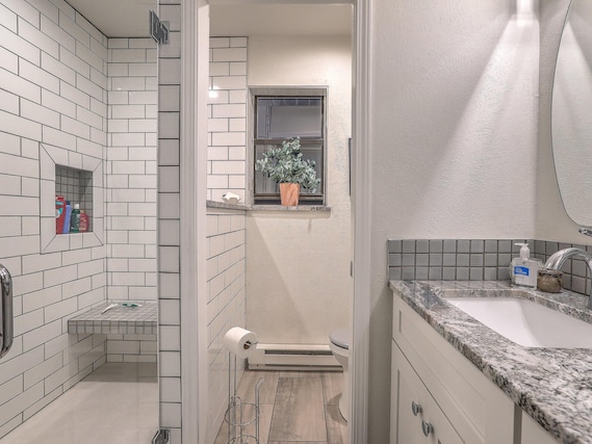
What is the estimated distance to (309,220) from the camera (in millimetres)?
2811

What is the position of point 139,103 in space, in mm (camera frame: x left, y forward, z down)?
(615, 1435, -468)

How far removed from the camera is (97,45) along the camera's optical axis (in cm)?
130

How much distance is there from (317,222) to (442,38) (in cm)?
161

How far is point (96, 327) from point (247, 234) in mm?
1548

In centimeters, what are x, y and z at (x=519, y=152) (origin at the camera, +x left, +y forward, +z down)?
(-91, 145, -28)

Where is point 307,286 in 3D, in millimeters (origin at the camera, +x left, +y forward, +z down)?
(-92, 2829, 508)

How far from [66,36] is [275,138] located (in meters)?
1.89

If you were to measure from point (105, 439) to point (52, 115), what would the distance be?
121cm

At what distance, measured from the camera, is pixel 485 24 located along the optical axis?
1.44m

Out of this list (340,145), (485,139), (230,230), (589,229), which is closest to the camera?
(589,229)

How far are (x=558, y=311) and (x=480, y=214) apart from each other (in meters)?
0.51

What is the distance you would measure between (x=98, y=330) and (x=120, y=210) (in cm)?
45

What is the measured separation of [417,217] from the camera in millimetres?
1474

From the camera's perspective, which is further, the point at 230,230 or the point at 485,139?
the point at 230,230

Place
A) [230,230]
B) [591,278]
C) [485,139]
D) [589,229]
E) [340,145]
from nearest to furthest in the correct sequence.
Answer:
[591,278], [589,229], [485,139], [230,230], [340,145]

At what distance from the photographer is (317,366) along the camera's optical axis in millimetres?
2743

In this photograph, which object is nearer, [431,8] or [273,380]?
[431,8]

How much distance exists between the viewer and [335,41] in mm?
2782

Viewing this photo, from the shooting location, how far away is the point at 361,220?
1.47m

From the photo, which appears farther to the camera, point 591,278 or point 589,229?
point 589,229

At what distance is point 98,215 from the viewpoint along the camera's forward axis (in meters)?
1.35

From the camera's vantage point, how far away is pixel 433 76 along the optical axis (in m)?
1.46
